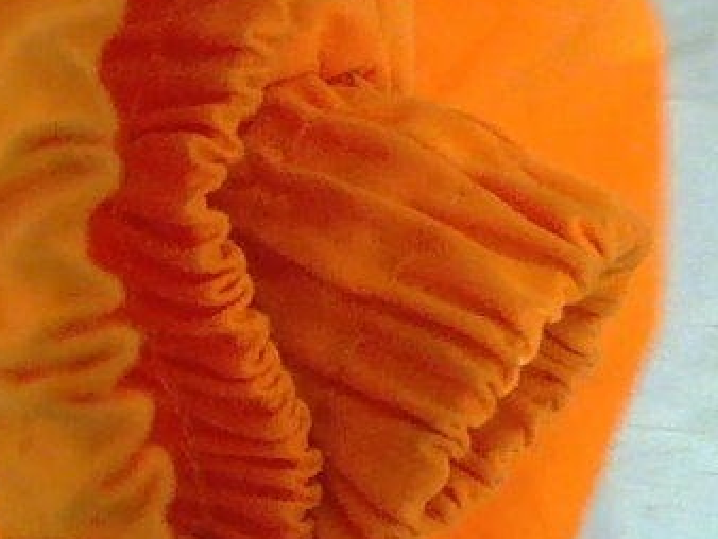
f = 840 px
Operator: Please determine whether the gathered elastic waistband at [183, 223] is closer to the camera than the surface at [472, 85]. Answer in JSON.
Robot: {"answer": true}
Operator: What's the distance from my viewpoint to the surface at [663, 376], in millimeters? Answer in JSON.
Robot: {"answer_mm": 328}
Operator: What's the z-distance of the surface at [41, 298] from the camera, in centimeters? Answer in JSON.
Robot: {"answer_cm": 5.6}
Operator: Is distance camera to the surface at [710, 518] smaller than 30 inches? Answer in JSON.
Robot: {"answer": true}
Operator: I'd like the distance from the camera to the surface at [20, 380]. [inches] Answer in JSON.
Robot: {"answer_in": 2.2}
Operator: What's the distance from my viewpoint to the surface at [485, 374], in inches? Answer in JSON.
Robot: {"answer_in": 2.9}
